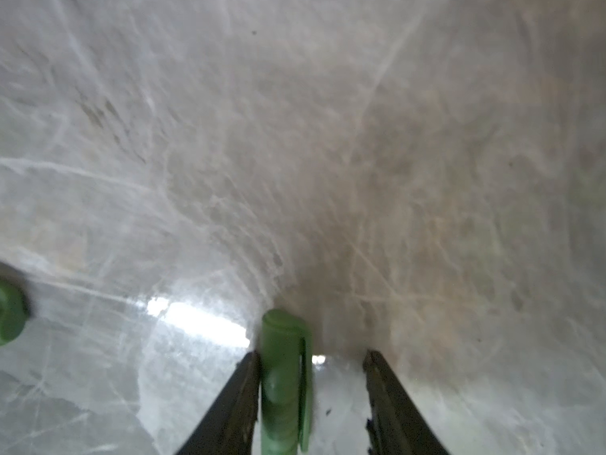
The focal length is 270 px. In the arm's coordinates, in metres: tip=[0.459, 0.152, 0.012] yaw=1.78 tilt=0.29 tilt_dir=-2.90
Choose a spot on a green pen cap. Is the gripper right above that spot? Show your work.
Green pen cap: pixel (285, 374)
Going straight down, the gripper lands at: (311, 368)
Error right in the picture ~ -0.009 m
Error up in the picture ~ 0.001 m
Picture right, in the arm's axes = (cos(yaw), sin(yaw)) = (cos(1.78), sin(1.78)) = (-0.208, 0.978)
Picture up, in the arm's axes = (-sin(yaw), cos(yaw)) = (-0.978, -0.208)
Move = error right * picture right + error up * picture up = -0.009 * (-0.208, 0.978) + 0.001 * (-0.978, -0.208) = (0.001, -0.009) m
New position = tip + move = (0.459, 0.152) + (0.001, -0.009) = (0.460, 0.143) m
Length of the move = sqrt(0.001**2 + (-0.009)**2) = 0.009 m
Lined up (within 0.02 m)? 0.009 < 0.02, so yes
